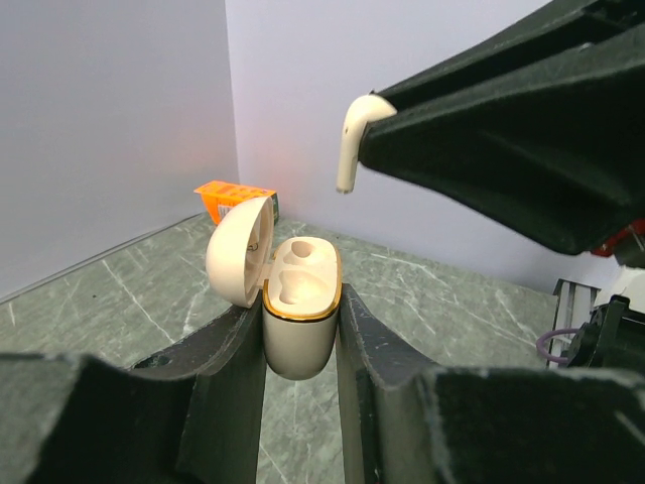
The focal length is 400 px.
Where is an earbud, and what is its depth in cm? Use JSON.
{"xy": [349, 141], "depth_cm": 12.4}
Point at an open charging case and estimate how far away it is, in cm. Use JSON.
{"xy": [300, 353], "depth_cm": 11.0}
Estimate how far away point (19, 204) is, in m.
0.60
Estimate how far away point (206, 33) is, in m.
0.77
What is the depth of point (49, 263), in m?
0.67
